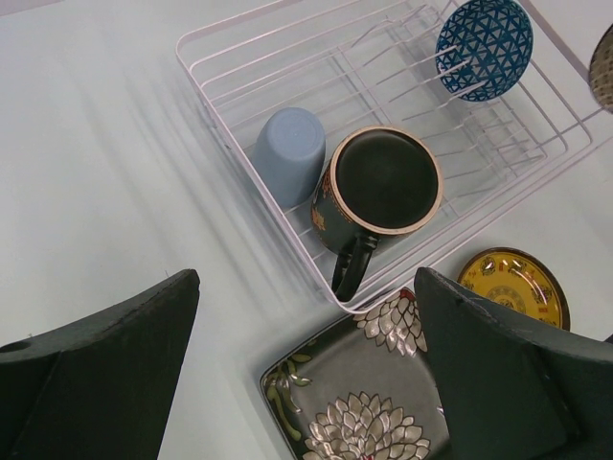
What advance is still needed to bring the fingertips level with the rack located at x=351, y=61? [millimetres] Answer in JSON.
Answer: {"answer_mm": 425}
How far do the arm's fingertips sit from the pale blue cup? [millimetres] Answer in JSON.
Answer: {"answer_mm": 192}
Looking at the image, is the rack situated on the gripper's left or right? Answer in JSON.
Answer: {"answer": "right"}
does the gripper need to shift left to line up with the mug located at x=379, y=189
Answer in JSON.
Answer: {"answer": false}
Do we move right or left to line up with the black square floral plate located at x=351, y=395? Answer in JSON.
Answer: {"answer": "right"}
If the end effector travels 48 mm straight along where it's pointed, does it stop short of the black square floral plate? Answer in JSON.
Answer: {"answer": false}
